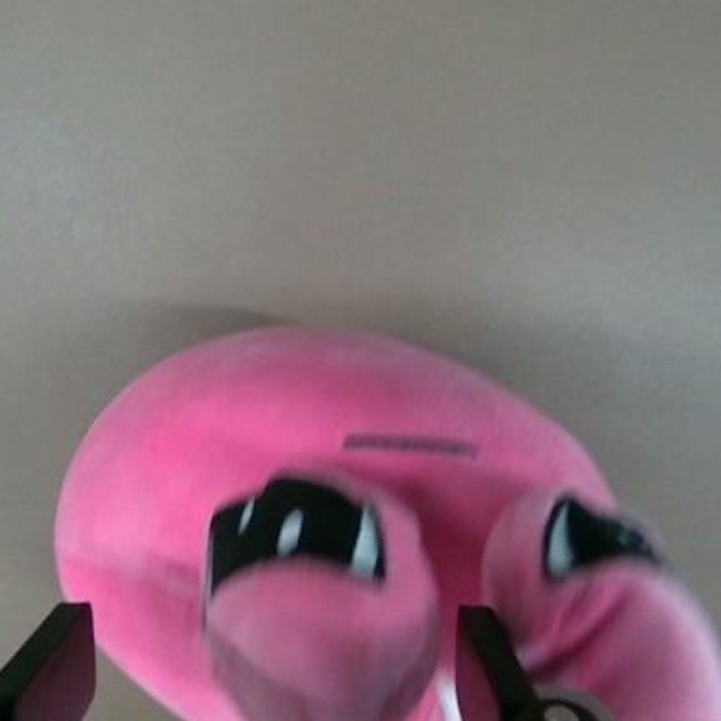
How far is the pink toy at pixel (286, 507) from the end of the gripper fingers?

Roughly 35 millimeters.

